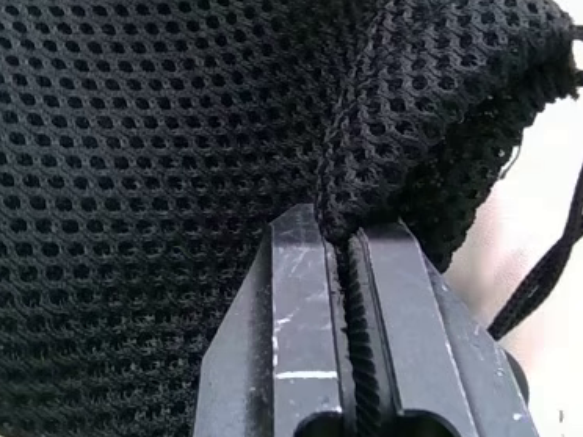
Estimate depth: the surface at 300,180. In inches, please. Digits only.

4

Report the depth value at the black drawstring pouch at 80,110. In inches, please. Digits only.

4

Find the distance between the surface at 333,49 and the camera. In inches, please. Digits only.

4

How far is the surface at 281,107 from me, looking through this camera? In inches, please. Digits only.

4

